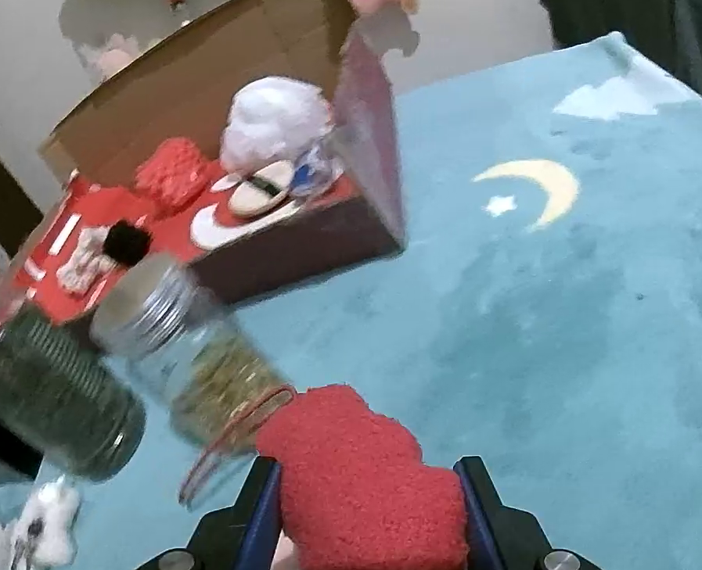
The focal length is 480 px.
If you measured straight from the red plush toy at (369,502) to the surface at (586,256) with a ruler, what would you get in centimeters? Return JSON. Answer: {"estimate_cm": 14.0}
What distance is the red plush toy at (369,502) from the camera at in centimeters? Return JSON. Answer: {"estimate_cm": 9.4}
Is the surface at (444,486) further back in the scene than the surface at (512,310)? Return JSON. Answer: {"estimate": false}
